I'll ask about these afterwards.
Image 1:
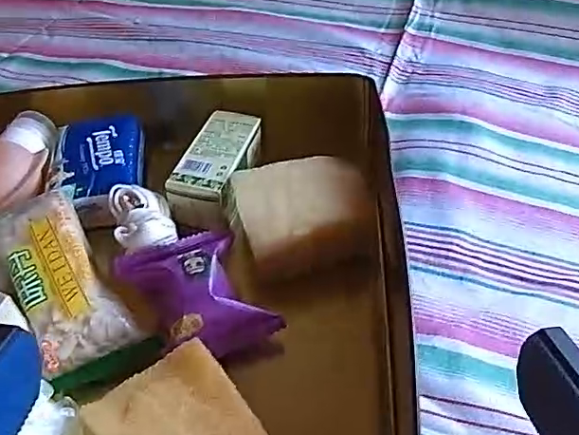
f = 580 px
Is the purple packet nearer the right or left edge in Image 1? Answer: left
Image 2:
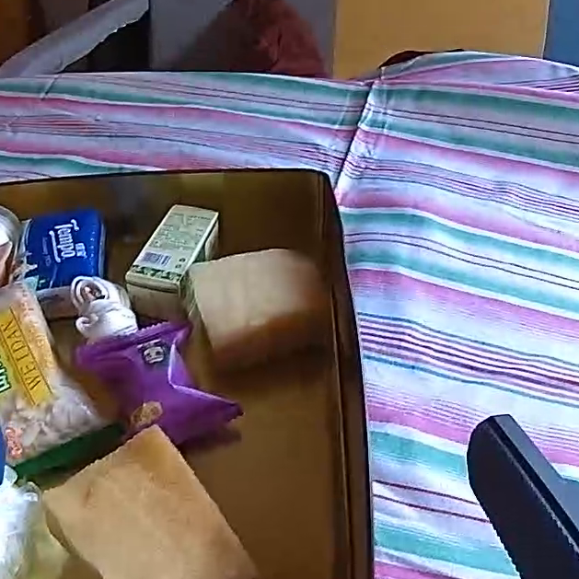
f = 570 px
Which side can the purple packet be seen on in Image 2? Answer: left
